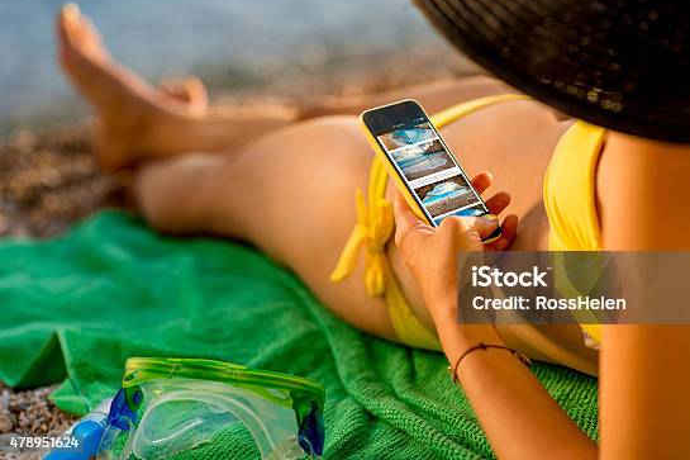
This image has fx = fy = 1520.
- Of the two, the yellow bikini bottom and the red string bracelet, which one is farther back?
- The yellow bikini bottom
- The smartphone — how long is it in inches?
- 5.0 inches
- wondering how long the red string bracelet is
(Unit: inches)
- 2.2 inches
